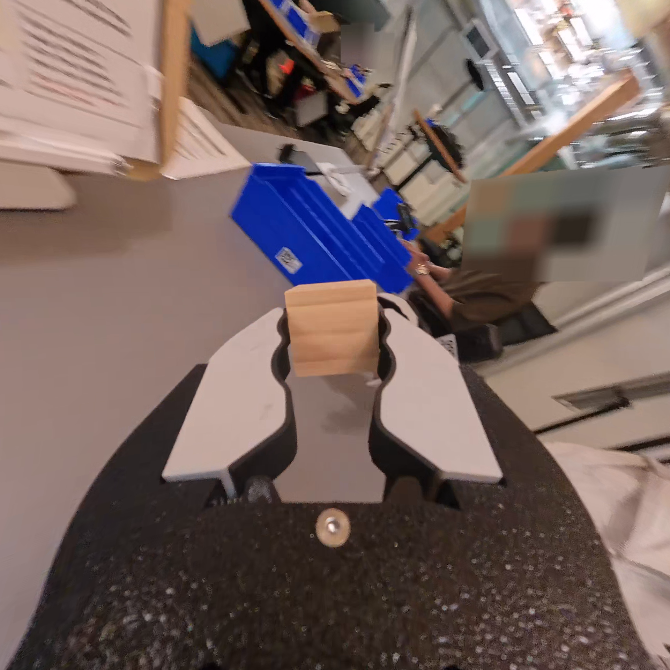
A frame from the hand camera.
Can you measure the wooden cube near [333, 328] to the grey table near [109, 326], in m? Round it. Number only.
0.3

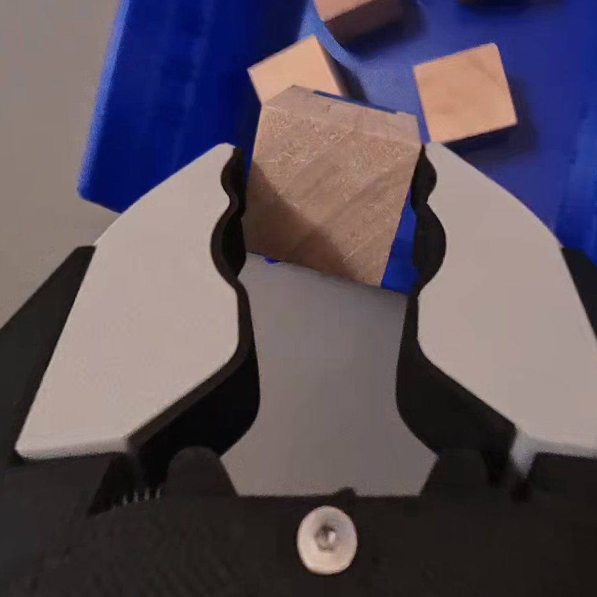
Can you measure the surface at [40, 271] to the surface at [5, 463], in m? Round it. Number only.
0.3

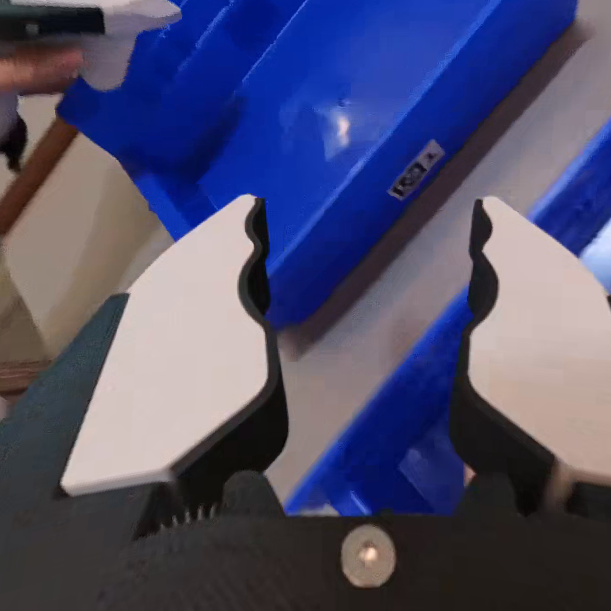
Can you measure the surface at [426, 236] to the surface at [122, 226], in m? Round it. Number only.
0.3

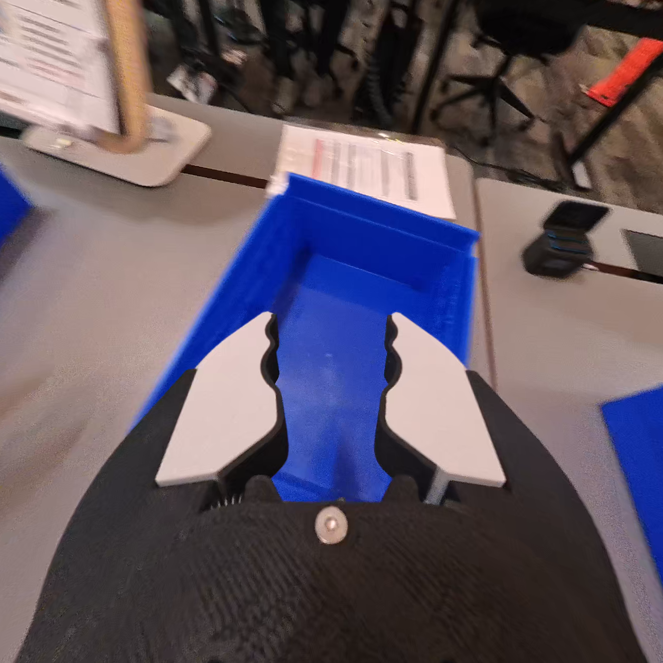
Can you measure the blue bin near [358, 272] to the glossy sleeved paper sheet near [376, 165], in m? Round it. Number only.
0.2

